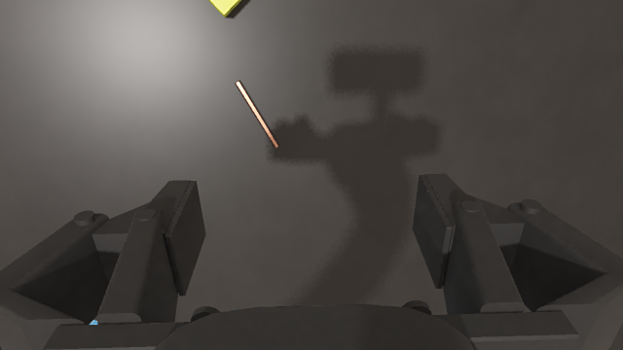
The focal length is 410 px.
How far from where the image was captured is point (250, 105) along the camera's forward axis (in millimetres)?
383

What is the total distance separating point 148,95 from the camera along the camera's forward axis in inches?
14.54

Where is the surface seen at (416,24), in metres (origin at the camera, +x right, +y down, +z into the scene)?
(0.102, -0.147, 0.395)

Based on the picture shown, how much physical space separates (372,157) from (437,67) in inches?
4.42

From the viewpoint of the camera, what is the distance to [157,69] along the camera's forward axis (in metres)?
0.364

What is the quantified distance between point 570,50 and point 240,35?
347mm

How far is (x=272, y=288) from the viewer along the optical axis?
0.449 metres

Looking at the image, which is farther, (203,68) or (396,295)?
(396,295)

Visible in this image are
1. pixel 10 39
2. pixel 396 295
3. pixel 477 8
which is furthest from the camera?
pixel 396 295

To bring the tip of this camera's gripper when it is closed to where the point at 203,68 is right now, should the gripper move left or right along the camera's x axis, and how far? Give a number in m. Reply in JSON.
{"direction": "left", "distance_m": 0.098}

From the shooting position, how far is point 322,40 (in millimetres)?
383

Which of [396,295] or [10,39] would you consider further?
[396,295]

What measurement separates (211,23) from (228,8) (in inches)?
1.41

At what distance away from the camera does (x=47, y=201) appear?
0.379m

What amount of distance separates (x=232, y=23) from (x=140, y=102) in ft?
0.360

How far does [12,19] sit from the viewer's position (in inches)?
13.14

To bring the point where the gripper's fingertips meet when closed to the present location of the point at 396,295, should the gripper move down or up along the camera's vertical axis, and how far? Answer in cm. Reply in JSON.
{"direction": "down", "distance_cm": 13.3}

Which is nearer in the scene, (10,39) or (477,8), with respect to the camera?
(10,39)

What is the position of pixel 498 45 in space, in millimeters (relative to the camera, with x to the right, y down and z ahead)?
(192, -133, 416)

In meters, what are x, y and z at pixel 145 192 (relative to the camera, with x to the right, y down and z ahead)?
(-0.161, 0.017, 0.393)

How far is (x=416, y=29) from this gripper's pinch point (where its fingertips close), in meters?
0.327

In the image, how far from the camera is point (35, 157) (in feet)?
1.203

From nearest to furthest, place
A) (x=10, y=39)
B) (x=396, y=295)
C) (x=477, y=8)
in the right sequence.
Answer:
(x=10, y=39)
(x=477, y=8)
(x=396, y=295)

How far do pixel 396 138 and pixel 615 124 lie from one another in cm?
26.8

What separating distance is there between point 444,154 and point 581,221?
0.214 metres

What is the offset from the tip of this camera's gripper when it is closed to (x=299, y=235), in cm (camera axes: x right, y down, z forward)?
(-1.2, 5.6, 31.1)

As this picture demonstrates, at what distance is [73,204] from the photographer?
0.384m
